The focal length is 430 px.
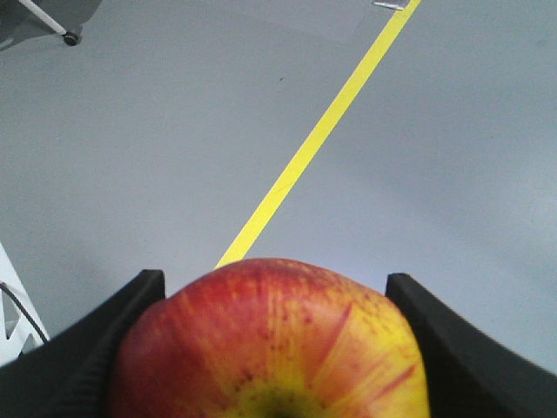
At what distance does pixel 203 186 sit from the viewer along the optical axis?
52.49 inches

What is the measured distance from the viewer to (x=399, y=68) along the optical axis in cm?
133.1

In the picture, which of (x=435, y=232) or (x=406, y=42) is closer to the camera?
(x=435, y=232)

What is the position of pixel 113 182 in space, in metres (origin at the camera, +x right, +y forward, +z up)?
(-0.543, 1.446, 0.036)

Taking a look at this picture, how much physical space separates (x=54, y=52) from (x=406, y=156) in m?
1.588

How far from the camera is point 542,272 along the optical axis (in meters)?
0.963

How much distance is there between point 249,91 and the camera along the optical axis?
1.462 metres

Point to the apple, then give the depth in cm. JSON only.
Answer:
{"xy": [271, 349], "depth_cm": 8.3}

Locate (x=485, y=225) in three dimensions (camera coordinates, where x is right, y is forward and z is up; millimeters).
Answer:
(503, 1042, -79)

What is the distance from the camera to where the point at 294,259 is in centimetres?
114.6

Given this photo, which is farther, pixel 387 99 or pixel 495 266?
pixel 387 99

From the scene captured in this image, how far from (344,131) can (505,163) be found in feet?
1.422

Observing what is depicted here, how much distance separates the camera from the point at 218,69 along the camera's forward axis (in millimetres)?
1557

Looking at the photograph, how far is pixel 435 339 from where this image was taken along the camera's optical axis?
0.291 feet

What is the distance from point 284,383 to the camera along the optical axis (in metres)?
0.081

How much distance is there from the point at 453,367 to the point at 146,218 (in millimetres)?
1333

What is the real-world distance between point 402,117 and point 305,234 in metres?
0.444

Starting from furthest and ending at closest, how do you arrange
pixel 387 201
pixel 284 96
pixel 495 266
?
1. pixel 284 96
2. pixel 387 201
3. pixel 495 266
